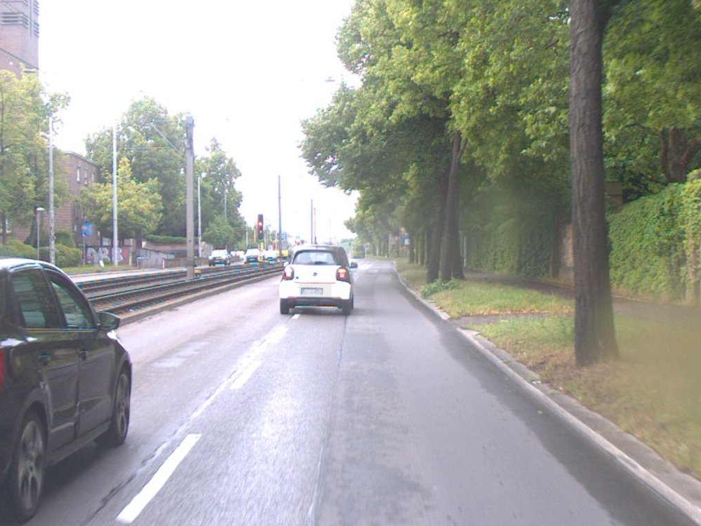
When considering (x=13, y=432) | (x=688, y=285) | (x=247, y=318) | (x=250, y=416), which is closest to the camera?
(x=13, y=432)

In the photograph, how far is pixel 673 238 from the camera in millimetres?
26029

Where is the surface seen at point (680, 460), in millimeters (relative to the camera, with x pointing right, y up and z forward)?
(2238, -1273, 7601)

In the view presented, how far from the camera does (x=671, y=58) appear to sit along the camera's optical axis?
1420 cm

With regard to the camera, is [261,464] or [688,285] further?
[688,285]

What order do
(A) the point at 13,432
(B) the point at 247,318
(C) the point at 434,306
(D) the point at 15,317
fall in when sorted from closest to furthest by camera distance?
(D) the point at 15,317 < (A) the point at 13,432 < (B) the point at 247,318 < (C) the point at 434,306

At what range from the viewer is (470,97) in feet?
100

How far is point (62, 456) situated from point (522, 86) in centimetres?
2591

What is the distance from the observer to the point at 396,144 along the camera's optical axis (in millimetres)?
44172

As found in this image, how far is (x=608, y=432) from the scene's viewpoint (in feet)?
29.2

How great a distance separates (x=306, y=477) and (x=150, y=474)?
106 cm

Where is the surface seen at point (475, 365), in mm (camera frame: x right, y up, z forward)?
(1646, -1287, 14835)

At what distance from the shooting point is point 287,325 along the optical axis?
864 inches

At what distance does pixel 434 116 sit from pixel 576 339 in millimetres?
25104

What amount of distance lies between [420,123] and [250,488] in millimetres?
33853

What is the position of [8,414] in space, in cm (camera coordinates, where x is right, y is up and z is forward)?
(-167, -70, 555)

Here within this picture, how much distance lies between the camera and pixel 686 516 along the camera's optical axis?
6504 millimetres

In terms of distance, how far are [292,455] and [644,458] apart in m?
2.54

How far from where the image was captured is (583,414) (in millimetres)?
9782

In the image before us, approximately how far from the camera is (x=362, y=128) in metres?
40.5

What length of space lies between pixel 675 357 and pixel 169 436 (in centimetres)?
624

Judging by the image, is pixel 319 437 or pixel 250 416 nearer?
pixel 319 437

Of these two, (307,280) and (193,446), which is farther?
(307,280)
